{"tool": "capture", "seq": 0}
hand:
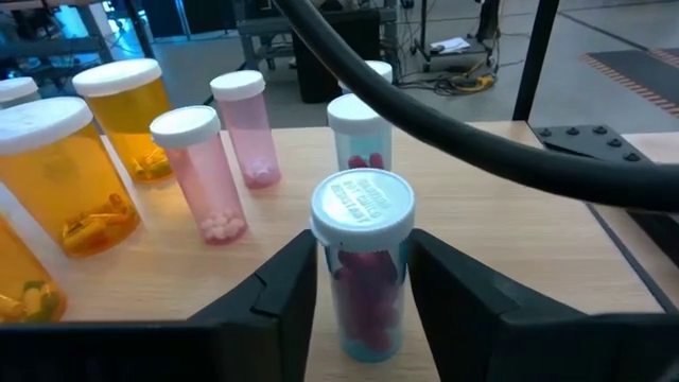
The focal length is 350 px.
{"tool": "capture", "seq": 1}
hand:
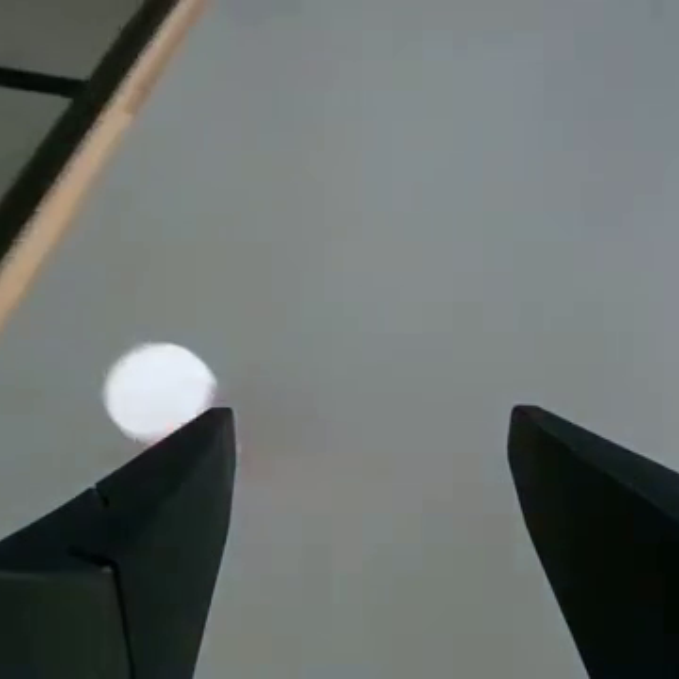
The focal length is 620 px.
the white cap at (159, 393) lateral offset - 2.1 inches to the left.
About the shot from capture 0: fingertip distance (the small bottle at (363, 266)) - 0.8 inches.
